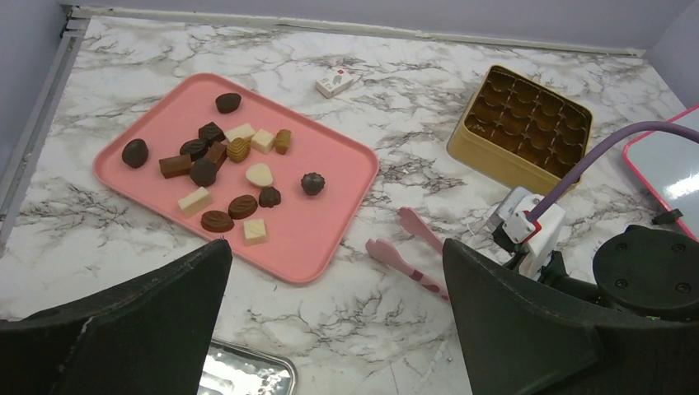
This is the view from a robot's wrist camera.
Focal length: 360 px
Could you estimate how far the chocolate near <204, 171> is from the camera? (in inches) 17 inches
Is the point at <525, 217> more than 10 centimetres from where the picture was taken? yes
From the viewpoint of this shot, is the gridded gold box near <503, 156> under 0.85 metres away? yes
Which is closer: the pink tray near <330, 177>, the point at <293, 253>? the point at <293, 253>
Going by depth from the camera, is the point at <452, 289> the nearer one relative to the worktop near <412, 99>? yes
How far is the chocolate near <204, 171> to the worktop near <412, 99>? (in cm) 35 centimetres
